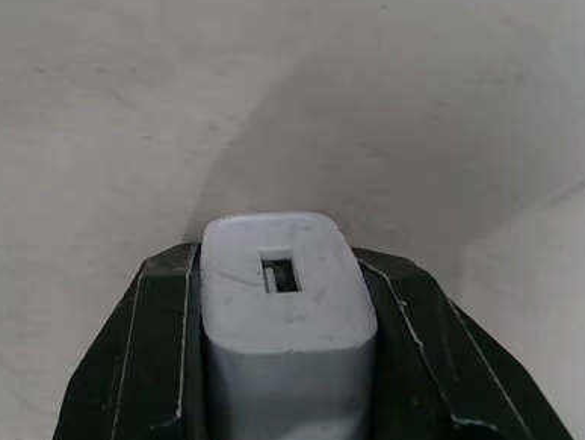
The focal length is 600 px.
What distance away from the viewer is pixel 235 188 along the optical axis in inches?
3.81

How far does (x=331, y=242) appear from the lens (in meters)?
0.09

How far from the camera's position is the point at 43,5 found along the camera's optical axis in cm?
8.3

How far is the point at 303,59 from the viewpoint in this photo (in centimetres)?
9.1

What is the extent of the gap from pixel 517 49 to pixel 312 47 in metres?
0.03

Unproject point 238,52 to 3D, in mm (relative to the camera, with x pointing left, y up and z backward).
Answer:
(8, 25, -90)

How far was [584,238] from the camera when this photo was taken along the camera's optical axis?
0.358 ft

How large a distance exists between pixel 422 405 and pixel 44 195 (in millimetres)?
65

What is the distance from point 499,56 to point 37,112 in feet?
0.23

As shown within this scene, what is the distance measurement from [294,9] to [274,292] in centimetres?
4.2

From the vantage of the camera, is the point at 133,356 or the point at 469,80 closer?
the point at 133,356

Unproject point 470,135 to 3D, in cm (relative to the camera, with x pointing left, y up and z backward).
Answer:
(-2.8, 1.4, -9.8)

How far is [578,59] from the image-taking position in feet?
0.31

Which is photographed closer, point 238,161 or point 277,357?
point 277,357

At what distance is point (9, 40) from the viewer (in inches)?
3.29

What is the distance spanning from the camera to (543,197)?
0.10 m

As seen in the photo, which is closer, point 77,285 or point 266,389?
point 266,389

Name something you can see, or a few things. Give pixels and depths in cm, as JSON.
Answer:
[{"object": "white charger", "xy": [286, 336], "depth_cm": 7.3}]
